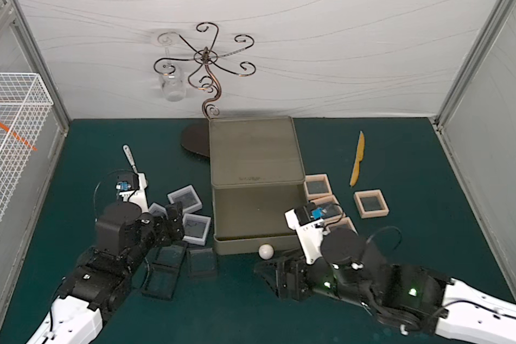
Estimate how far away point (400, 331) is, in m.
0.513
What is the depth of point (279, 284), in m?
0.628
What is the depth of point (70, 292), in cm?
55.2
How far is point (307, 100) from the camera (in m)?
1.220
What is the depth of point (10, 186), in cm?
67.6
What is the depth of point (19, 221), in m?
1.023
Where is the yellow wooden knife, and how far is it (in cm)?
(361, 140), 119.3 cm
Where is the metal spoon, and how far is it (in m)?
(127, 149), 1.160 m
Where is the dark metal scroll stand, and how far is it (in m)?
(202, 77), 0.860 m
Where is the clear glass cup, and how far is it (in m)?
(173, 91), 1.055 m
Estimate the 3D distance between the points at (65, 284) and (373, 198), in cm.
78.0
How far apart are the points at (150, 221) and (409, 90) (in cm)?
87.6
